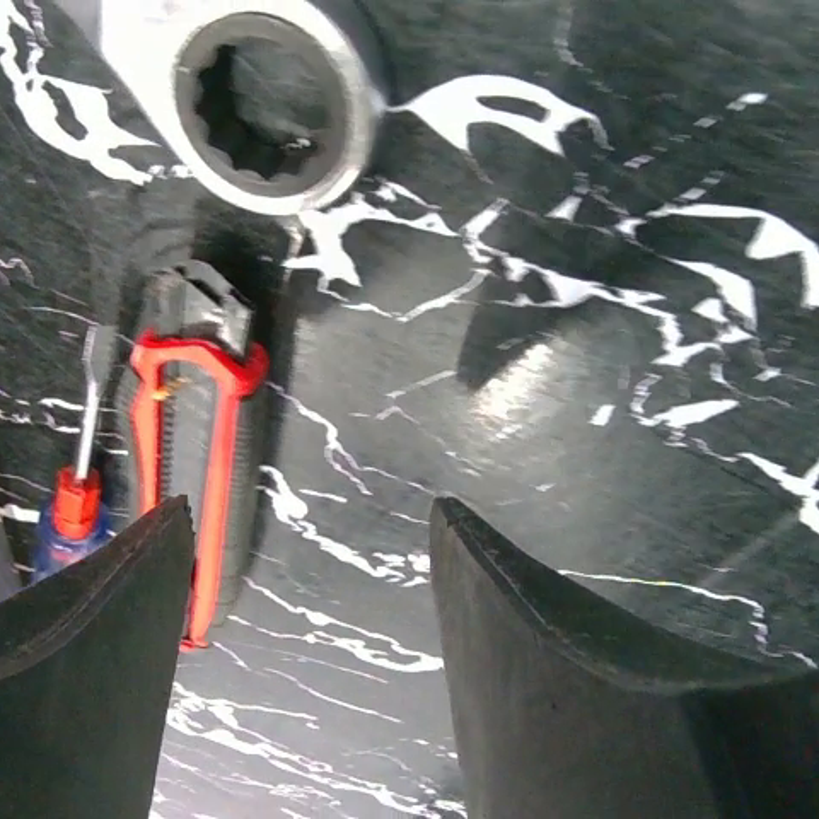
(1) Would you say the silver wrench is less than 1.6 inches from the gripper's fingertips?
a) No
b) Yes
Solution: a)
